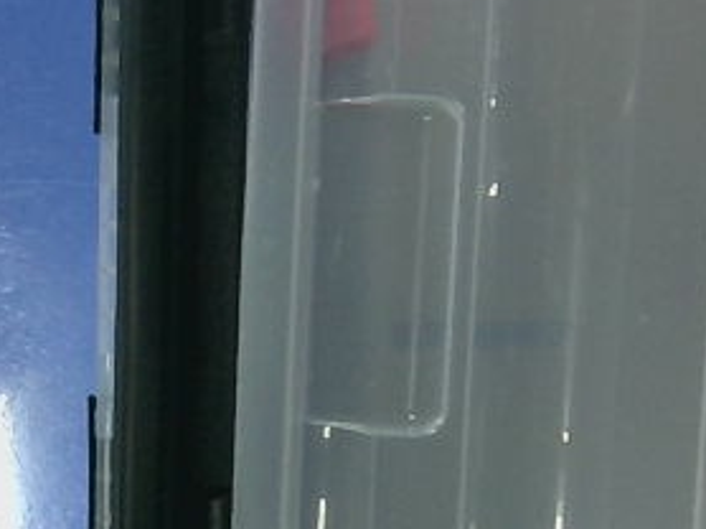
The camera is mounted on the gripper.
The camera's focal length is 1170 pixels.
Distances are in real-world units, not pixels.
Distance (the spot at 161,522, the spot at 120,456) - 0.8 inches.
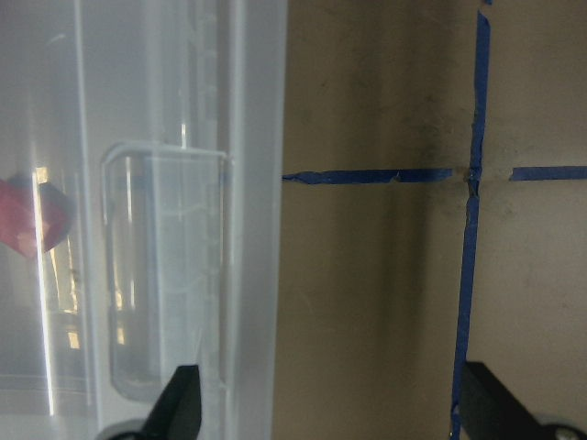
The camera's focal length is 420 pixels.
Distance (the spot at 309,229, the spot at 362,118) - 3.6 inches.
